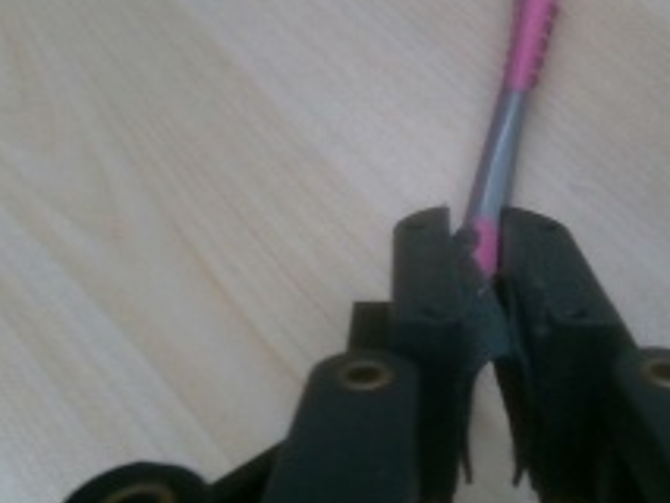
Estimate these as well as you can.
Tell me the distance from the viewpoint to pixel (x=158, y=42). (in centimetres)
17.6 centimetres
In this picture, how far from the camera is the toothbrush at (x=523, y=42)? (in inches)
6.0 inches
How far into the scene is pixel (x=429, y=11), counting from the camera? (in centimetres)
16.7 centimetres
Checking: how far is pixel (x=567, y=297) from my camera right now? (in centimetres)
7.6 centimetres
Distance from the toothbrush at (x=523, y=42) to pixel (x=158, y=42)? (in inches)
3.6 inches
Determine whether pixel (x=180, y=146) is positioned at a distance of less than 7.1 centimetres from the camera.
No
